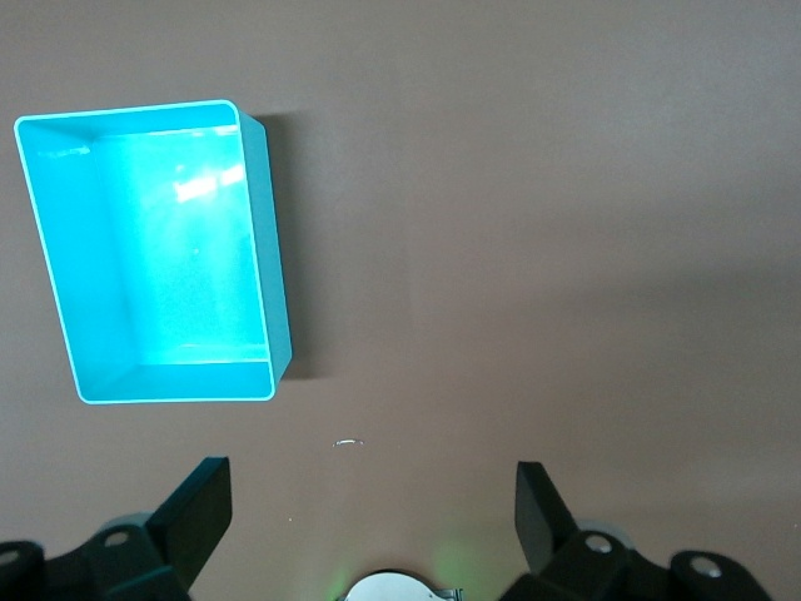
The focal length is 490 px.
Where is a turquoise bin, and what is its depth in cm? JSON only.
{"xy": [152, 197], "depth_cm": 60.5}
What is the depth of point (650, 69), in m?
0.529
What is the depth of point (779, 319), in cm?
58.5
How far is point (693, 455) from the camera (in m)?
0.636
